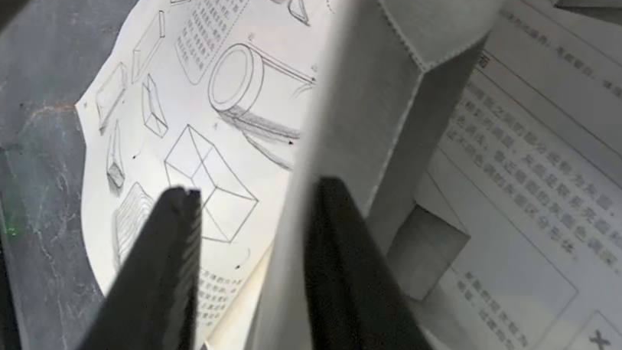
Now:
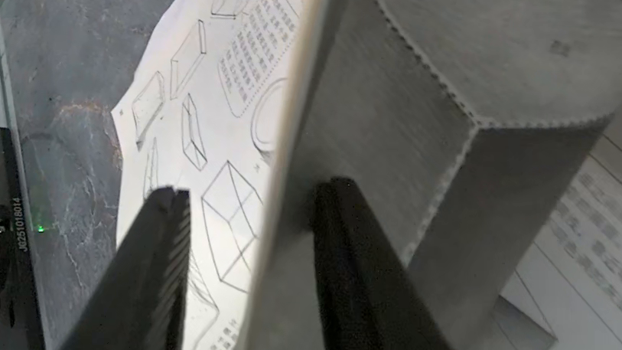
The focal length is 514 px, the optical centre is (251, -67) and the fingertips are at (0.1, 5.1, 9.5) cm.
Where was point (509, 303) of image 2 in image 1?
[429, 212]
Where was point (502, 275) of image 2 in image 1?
[415, 180]
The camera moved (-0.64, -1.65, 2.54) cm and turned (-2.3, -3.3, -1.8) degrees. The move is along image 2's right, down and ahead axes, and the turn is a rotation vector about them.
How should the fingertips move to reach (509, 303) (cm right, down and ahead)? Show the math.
Match in image 1: (429, 212)
Lens distortion: small
Without the rotation = (429, 212) rotated by (2.3, 3.3, 1.8) degrees = (450, 197)
Parallax in y = 197 - 303 = -106 px
Pixels from centre = 197 - (-67) = 264 px
Depth = (focal length * move down - pixels from centre * move ahead) / parallax = (514 * (-1.65) - 264 * 2.54) / (-106) = (-848.1 - 670.56) / (-106) = -1518.66 / (-106) = 14.3 cm
Right of the camera: about 7.2 cm
Down from the camera: about 9.6 cm
From the fingertips = (right, down, depth) - fingertips = (7.2, 9.6, 14.3) - (0.1, 5.1, 9.5) = (7.1, 4.5, 4.8) cm
If I closed now, would that point be between the fingertips? no
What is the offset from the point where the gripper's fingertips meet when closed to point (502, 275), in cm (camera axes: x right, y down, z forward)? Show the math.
Match in image 1: (415, 180)
Lens distortion: small
Without the rotation = (415, 180) rotated by (2.3, 3.3, 1.8) degrees = (437, 165)
Parallax in y = 165 - 275 = -110 px
Pixels from centre = 165 - (-67) = 232 px
Depth = (focal length * move down - pixels from centre * move ahead) / parallax = (514 * (-1.65) - 232 * 2.54) / (-110) = (-848.1 - 589.28) / (-110) = -1437.38 / (-110) = 13.1 cm
Right of the camera: about 6.4 cm
Down from the camera: about 8.1 cm
From the fingertips = (right, down, depth) - fingertips = (6.4, 8.1, 13.1) - (0.1, 5.1, 9.5) = (6.3, 3.0, 3.6) cm
If I closed now, would that point be between the fingertips? no
